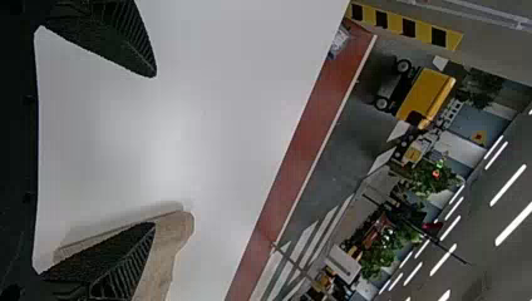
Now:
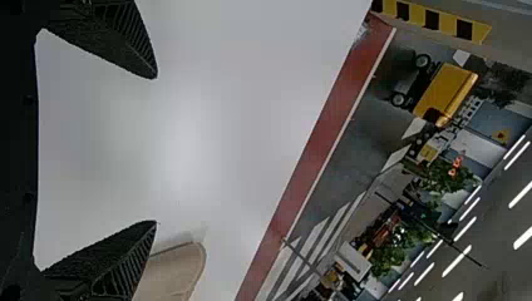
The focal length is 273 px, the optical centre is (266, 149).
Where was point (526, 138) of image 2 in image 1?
[504, 138]
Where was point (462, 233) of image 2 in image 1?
[447, 233]
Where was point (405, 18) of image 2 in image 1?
[384, 26]
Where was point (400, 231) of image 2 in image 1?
[389, 232]
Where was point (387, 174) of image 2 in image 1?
[373, 177]
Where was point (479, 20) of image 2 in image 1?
[453, 29]
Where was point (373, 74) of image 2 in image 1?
[356, 79]
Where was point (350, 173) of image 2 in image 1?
[338, 176]
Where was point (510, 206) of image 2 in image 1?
[490, 204]
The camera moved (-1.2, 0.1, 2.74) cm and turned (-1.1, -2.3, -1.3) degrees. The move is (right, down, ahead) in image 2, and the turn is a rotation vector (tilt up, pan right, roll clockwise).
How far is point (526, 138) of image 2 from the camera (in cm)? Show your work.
Match in image 1: (504, 138)
Lens distortion: small
Without the rotation = (504, 138) rotated by (1.1, 2.3, 1.3) degrees = (524, 138)
Parallax in x = 524 − 526 = -2 px, too small to triangulate
Depth by eye ≈ 821.4 cm
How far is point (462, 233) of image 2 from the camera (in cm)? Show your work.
Match in image 1: (447, 233)
Lens distortion: small
Without the rotation = (447, 233) rotated by (1.1, 2.3, 1.3) degrees = (460, 234)
Parallax in x = 460 − 462 = -2 px, too small to triangulate
Depth by eye ≈ 748.9 cm
